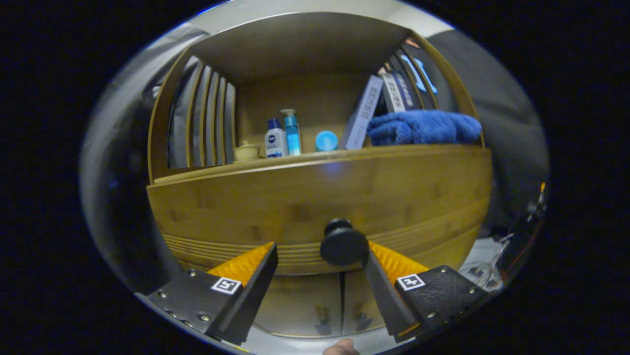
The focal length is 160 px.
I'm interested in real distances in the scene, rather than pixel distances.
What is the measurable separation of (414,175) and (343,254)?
0.111 metres

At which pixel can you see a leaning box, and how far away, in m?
(362, 114), 0.325 m

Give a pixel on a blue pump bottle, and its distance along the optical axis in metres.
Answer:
(291,132), 0.416 metres

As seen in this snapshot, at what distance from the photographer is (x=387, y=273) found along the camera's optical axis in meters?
0.085

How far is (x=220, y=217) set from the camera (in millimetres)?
146

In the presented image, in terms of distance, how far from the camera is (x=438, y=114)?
0.152 metres

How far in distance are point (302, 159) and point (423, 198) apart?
5.35 inches

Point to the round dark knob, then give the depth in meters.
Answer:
[343, 242], 0.117 meters

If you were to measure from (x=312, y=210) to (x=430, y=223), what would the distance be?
14.1 cm

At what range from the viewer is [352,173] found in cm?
14.3

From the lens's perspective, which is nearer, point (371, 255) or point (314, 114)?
point (371, 255)

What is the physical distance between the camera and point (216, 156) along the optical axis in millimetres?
350

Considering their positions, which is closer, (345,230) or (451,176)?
(345,230)

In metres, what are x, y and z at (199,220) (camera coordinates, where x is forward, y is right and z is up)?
(0.146, -0.140, -0.048)

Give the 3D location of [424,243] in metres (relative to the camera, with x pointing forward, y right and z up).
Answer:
(0.156, 0.130, -0.085)

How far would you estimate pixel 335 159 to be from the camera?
0.475 feet

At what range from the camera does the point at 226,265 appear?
3.59 inches

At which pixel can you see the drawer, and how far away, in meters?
(296,216), 0.147 meters

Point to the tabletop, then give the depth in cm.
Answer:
(275, 162), 14.8 cm

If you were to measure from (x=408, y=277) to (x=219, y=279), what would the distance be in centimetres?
11.1

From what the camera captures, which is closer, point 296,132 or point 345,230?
point 345,230

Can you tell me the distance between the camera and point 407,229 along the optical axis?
0.153 m

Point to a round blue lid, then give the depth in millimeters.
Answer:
(326, 141), 212 millimeters
